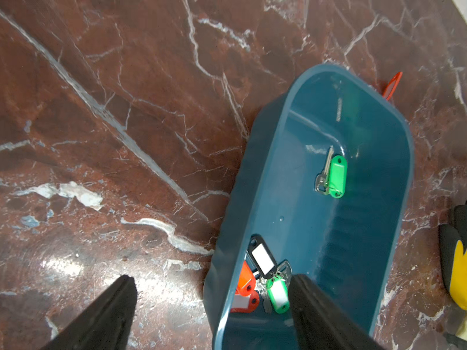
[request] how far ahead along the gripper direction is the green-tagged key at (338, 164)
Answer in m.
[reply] About 0.155 m.
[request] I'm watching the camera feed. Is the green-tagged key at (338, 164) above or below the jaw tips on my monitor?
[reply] Above.
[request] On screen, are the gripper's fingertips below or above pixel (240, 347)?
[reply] Above.
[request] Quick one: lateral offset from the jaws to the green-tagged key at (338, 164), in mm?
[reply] Right 154 mm.
